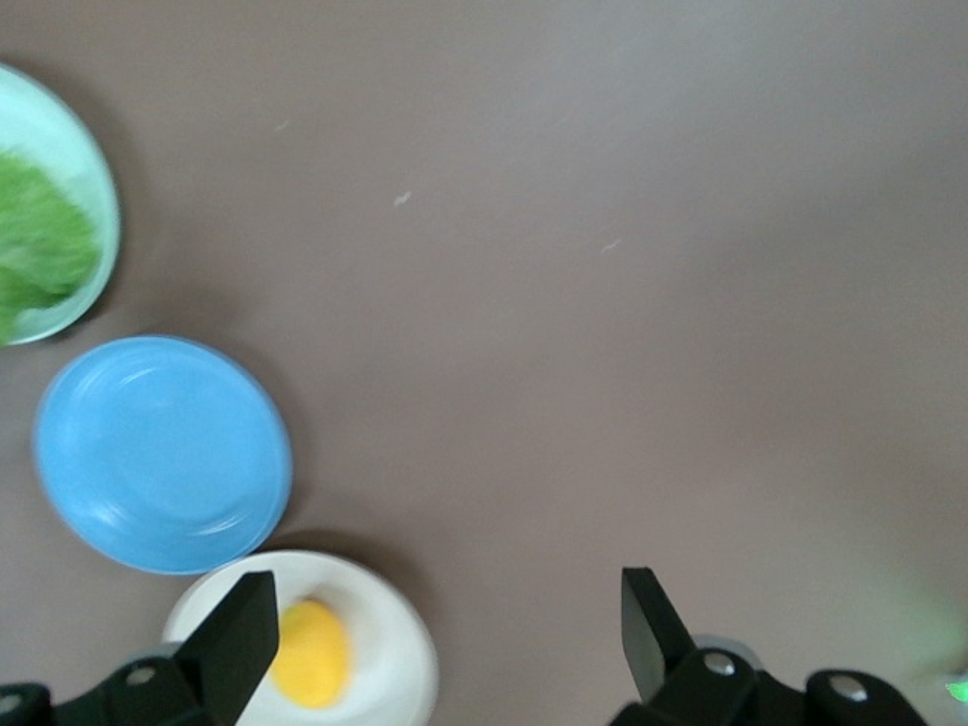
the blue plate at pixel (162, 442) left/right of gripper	left
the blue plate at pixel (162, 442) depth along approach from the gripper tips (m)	0.30
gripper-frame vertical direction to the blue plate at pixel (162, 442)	down
